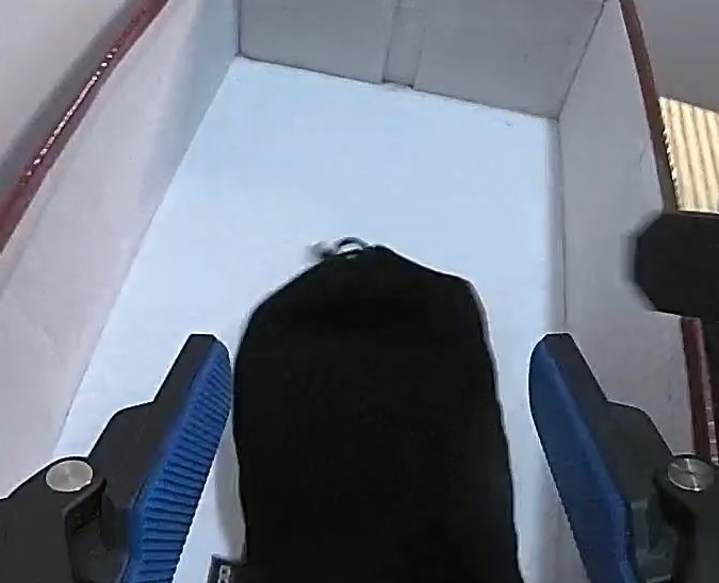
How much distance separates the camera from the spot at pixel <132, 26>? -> 19.8 centimetres
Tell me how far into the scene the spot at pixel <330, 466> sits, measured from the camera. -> 20.1 centimetres
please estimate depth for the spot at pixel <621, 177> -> 22.2 centimetres
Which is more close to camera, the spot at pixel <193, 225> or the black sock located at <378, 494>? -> the black sock located at <378, 494>
